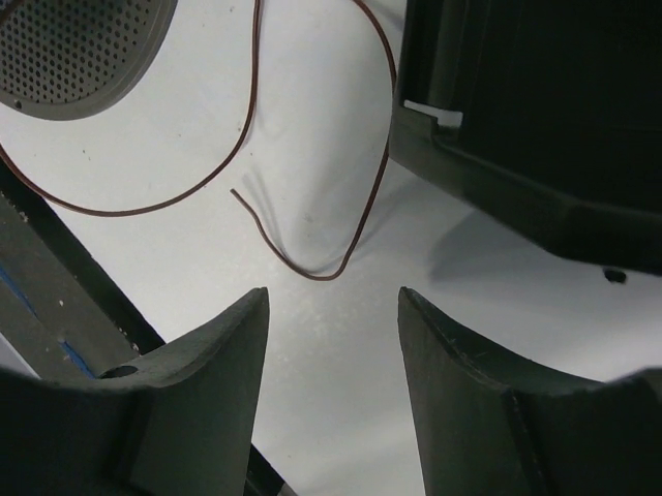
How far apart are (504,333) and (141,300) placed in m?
0.19

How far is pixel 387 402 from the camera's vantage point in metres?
0.19

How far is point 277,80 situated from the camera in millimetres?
148

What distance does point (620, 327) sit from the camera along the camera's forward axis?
134mm

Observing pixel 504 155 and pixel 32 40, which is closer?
pixel 504 155

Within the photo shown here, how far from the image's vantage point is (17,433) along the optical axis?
3.7cm

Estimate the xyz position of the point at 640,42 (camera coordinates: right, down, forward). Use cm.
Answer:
(7.7, -5.2, 10.0)

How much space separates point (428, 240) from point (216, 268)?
4.11 inches

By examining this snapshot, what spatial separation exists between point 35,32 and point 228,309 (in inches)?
6.62

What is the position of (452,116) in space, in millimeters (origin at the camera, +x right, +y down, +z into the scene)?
(25, -29, 87)

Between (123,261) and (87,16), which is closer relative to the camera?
(87,16)

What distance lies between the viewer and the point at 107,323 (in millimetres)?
248

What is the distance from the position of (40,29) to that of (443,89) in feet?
0.63

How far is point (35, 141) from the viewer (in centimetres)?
21.4

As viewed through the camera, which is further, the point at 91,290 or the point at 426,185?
the point at 91,290

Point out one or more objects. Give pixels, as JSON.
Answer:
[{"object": "black three-compartment tray", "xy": [538, 135]}]

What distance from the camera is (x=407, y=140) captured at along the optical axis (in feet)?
0.32

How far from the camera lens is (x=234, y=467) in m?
0.10
